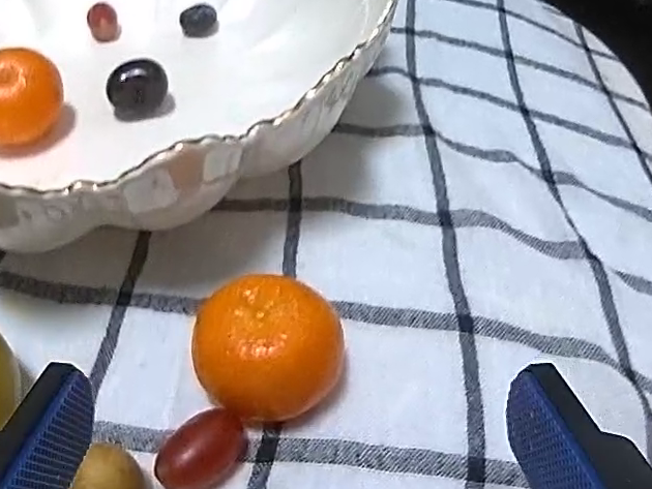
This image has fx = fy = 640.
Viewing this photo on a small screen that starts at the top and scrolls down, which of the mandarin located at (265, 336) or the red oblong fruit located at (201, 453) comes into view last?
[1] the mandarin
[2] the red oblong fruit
[2] the red oblong fruit
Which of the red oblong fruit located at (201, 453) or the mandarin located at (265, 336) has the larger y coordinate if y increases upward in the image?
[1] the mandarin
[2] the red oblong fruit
[1] the mandarin
